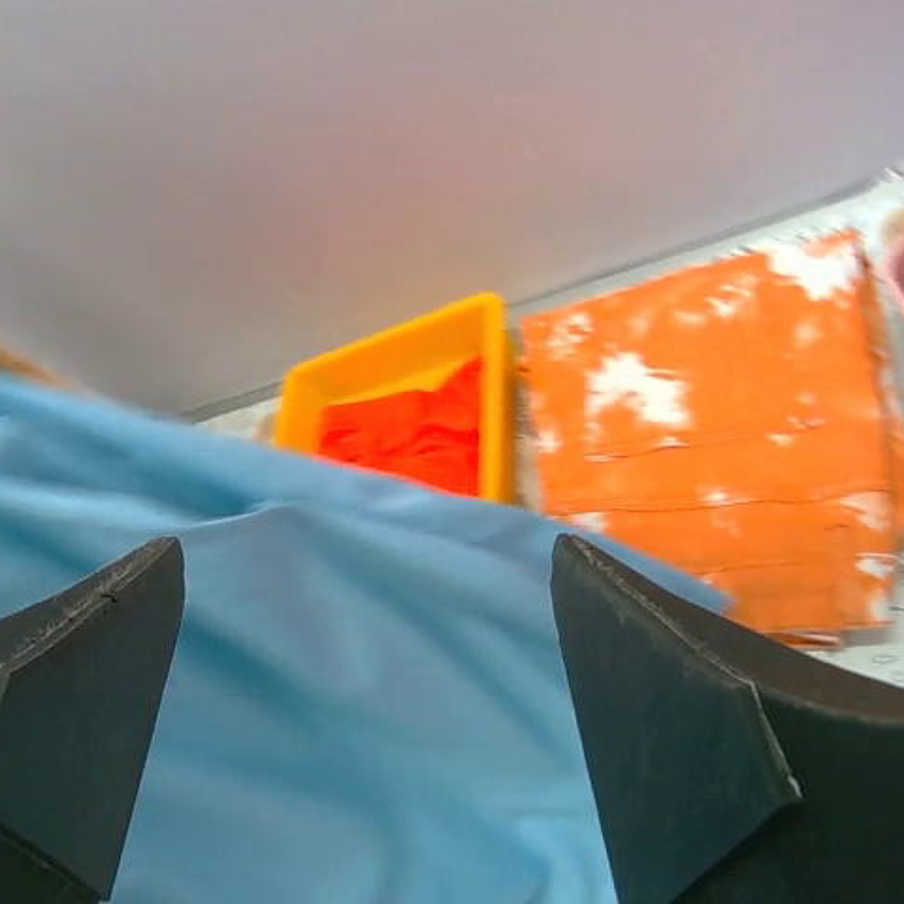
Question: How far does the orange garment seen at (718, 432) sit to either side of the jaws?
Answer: right 22.6 centimeters

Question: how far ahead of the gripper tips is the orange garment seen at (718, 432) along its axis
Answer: about 24.4 centimeters

